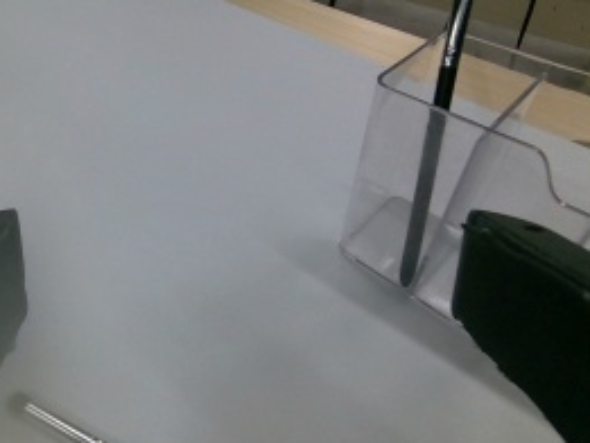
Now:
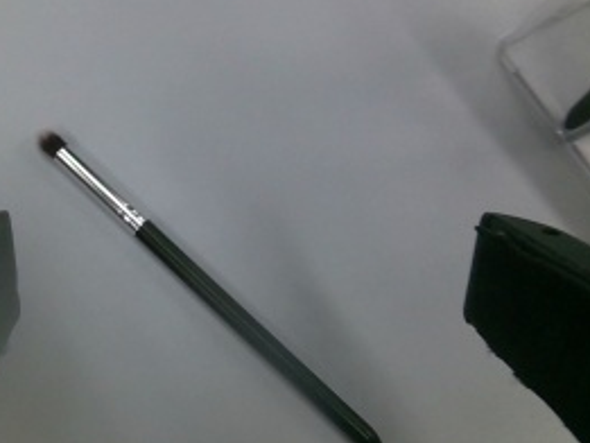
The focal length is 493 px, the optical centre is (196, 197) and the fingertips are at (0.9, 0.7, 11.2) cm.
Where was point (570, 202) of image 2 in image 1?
[432, 337]
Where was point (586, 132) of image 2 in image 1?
[417, 284]
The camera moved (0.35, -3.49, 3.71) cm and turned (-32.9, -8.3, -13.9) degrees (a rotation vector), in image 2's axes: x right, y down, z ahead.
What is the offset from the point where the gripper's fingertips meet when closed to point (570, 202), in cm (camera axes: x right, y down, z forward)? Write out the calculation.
Same point in image 1: (432, 337)
Lens distortion: small
Without the rotation = (432, 337) rotated by (32.9, 8.3, 13.9) degrees = (511, 114)
Shift in y = 114 - 202 = -88 px
Pixels from centre = 114 - 197 = -83 px
Depth = (focal length × move down - pixels from centre × move ahead) / shift = (493 × (-3.49) - (-83) × 3.71) / (-88) = (-1720.57 - (-307.93)) / (-88) = -1412.64 / (-88) = 16.1 cm
Right of the camera ≈ 12.4 cm
Down from the camera ≈ 0.2 cm
From the fingertips = (right, down, depth) - fingertips = (12.4, 0.2, 16.1) - (0.9, 0.7, 11.2) = (11.5, -0.5, 4.9) cm
Is that point where the fingertips would close? no
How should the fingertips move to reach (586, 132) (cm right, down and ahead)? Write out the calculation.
Same point in image 1: (417, 284)
Lens distortion: small
Without the rotation = (417, 284) rotated by (32.9, 8.3, 13.9) degrees = (526, 56)
Shift in y = 56 - 132 = -76 px
Pixels from centre = 56 - 197 = -141 px
Depth = (focal length × move down - pixels from centre × move ahead) / shift = (493 × (-3.49) - (-141) × 3.71) / (-76) = (-1720.57 - (-523.11)) / (-76) = -1197.46 / (-76) = 15.8 cm
Right of the camera ≈ 12.7 cm
Down from the camera ≈ -2.1 cm
From the fingertips = (right, down, depth) - fingertips = (12.7, -2.1, 15.8) - (0.9, 0.7, 11.2) = (11.8, -2.8, 4.6) cm
Is that point where the fingertips would close? no
